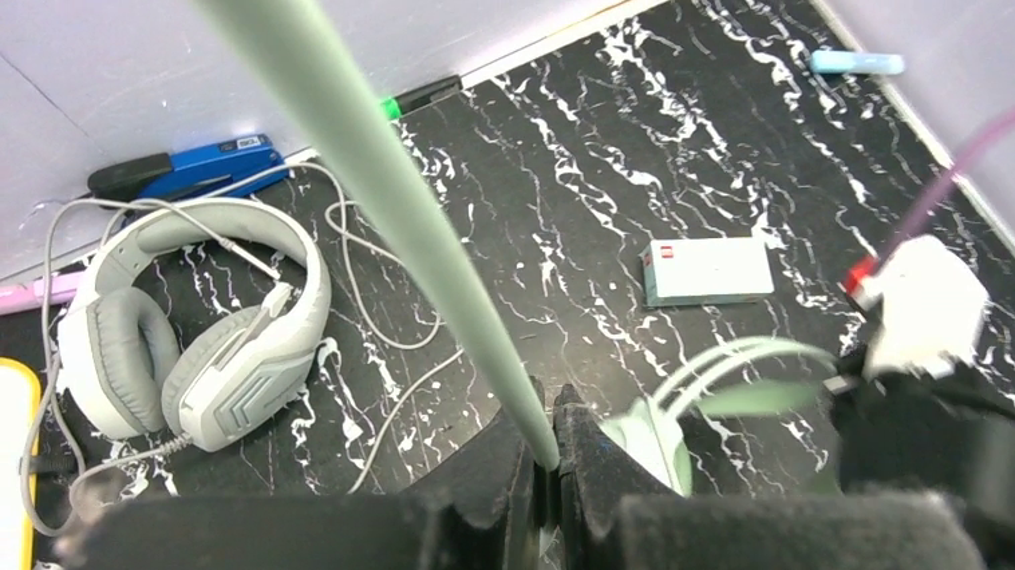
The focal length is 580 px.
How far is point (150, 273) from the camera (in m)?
0.509
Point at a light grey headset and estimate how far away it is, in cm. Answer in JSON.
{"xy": [206, 392], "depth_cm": 40.0}
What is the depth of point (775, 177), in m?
0.613
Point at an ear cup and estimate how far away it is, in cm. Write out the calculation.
Pixel: (131, 333)
Edges: (115, 291), (160, 426)
Size in pixels = √((160 - 115)² + (426 - 291)²) = 142 px
Real size ≈ 10.5 cm
Distance = focal length · real size / size in pixels = 580 · 10.5 / 142 = 42.9 cm
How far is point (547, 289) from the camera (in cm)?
54.9
